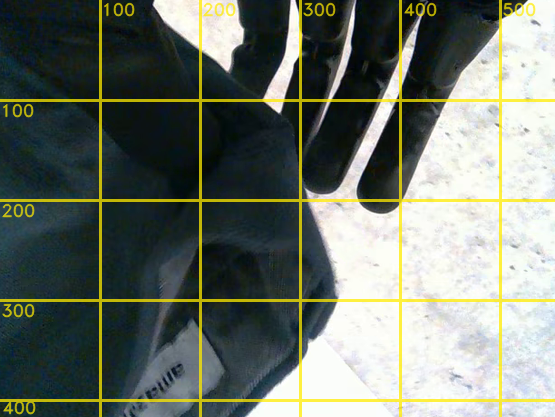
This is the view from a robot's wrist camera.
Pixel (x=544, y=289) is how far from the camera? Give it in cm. 45.1
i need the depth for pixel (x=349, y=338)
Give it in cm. 54.1
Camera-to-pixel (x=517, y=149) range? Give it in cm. 46.5
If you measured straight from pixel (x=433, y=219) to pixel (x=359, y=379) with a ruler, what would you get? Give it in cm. 25.6
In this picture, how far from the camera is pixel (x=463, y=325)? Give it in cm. 48.4
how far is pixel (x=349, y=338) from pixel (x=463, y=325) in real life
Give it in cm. 15.8
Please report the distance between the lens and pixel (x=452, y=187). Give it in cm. 49.4
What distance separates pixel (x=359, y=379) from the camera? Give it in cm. 53.2
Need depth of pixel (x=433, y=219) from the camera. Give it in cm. 50.1
